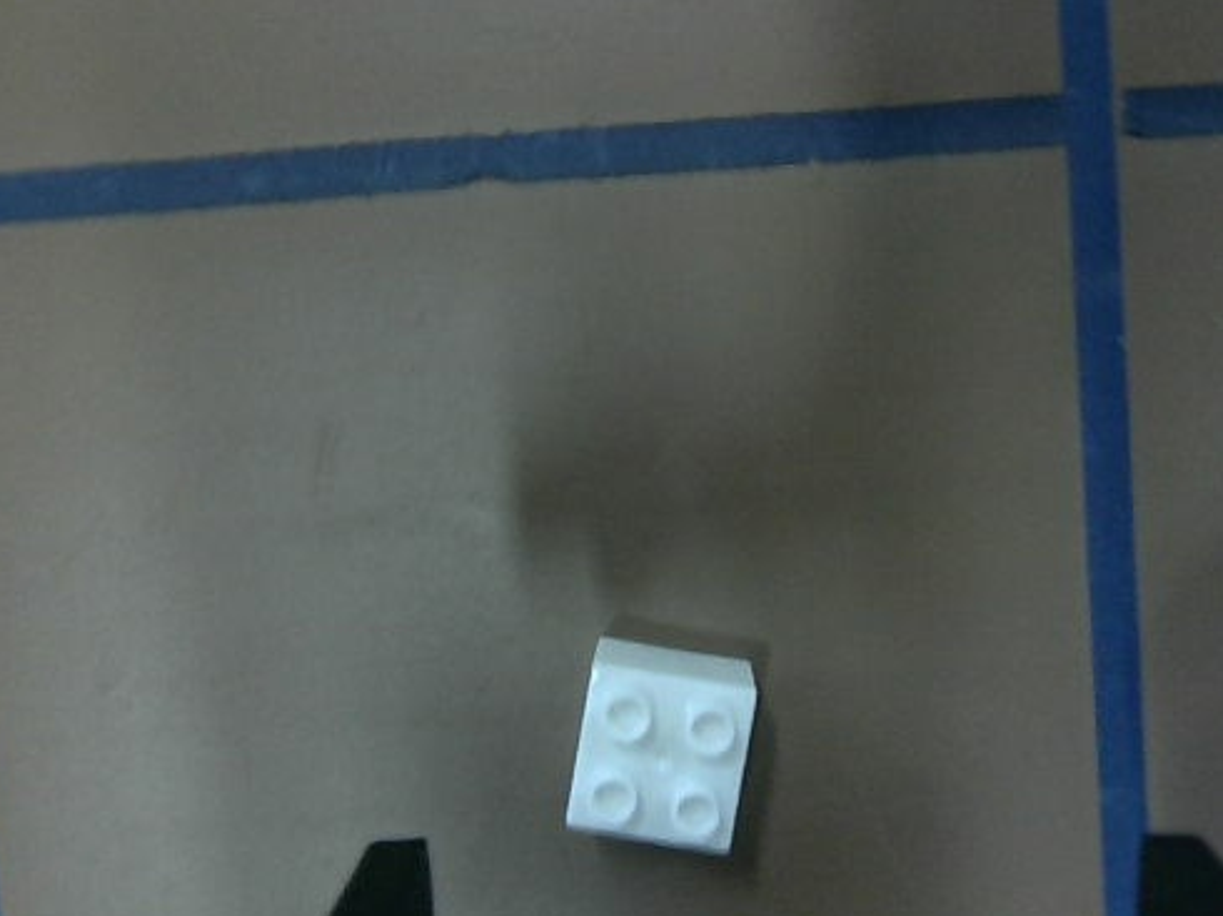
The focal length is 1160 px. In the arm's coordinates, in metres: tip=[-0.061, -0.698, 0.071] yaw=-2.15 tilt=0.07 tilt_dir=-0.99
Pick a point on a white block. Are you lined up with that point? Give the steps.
White block: pixel (670, 712)
Where the gripper would land: (759, 724)
Error right in the picture ≈ -0.017 m
Error up in the picture ≈ 0.002 m
Picture right, in the arm's axes = (cos(yaw), sin(yaw)) = (cos(-2.15), sin(-2.15)) = (-0.547, -0.837)
Picture up, in the arm's axes = (-sin(yaw), cos(yaw)) = (0.837, -0.547)
Move = error right * picture right + error up * picture up = -0.017 * (-0.547, -0.837) + 0.002 * (0.837, -0.547) = (0.011, 0.013) m
Target = tip + move = (-0.061, -0.698) + (0.011, 0.013) = (-0.050, -0.685) m
Length of the move = sqrt(0.011^2 + 0.013^2) = 0.017 m
Lined up (within 0.02 m)? 0.017 < 0.02, so yes
